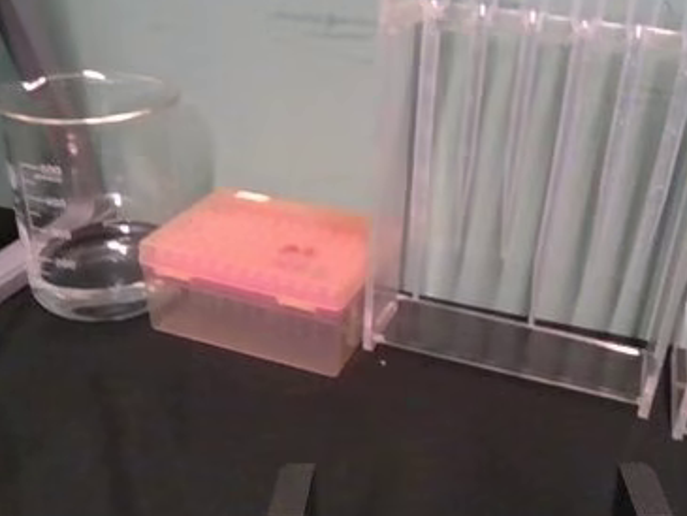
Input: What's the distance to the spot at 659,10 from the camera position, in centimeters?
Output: Somewhere near 32.8 centimeters.
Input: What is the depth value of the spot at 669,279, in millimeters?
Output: Around 381 millimeters.
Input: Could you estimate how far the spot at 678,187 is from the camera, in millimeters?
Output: That's 362 millimeters.
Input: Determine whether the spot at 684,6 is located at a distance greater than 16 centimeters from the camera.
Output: yes
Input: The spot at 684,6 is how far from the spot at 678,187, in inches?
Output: Roughly 3.5 inches.
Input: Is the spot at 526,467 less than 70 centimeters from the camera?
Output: yes
